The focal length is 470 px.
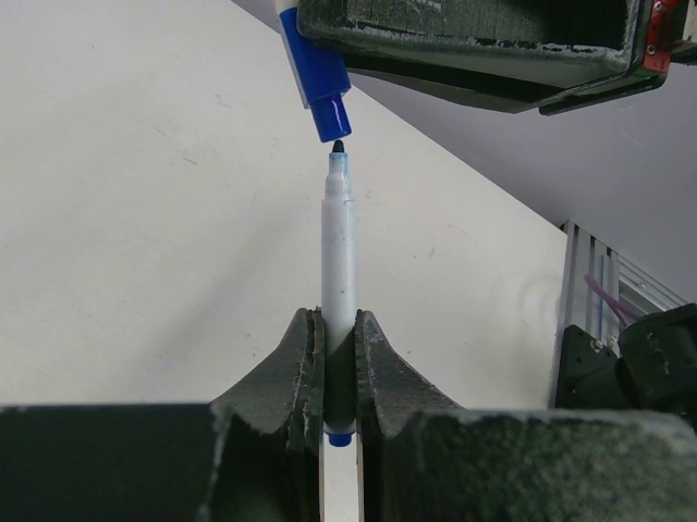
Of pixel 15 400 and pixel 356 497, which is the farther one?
pixel 356 497

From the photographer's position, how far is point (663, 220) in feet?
2.08

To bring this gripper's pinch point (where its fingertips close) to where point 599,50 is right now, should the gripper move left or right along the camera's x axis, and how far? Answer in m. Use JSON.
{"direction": "right", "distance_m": 0.063}

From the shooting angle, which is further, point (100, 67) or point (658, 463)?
point (100, 67)

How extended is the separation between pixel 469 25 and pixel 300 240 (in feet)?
1.10

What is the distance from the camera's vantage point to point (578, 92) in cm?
13.6

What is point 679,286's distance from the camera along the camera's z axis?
2.229 feet

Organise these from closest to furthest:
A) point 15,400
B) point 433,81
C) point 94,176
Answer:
1. point 433,81
2. point 15,400
3. point 94,176

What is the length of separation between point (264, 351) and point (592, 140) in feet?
1.65

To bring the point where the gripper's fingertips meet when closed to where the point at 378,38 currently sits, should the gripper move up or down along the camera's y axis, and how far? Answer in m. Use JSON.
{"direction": "up", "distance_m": 0.074}

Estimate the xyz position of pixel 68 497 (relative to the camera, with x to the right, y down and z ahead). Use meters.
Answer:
(-0.018, 0.015, 0.030)

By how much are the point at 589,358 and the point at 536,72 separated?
0.47 m

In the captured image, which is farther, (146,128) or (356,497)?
(146,128)

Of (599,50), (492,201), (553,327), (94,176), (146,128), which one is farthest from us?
(492,201)

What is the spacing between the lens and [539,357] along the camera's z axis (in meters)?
0.49

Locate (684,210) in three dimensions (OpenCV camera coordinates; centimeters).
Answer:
(44.1, -6.6, 61.5)

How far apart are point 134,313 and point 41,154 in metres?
0.16

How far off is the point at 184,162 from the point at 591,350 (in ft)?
1.55

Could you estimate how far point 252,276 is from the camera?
1.303 feet

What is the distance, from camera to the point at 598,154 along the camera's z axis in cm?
61.4

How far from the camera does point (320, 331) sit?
0.405 ft

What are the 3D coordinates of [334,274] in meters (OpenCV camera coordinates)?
(-0.004, 0.004, 0.129)

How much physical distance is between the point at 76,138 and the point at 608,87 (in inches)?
16.29

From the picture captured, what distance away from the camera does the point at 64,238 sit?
1.139 ft

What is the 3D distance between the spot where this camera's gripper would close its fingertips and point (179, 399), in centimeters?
21.4

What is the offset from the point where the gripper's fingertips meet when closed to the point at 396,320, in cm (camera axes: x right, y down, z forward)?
(4.6, 3.5, 28.8)

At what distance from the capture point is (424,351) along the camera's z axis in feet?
1.41
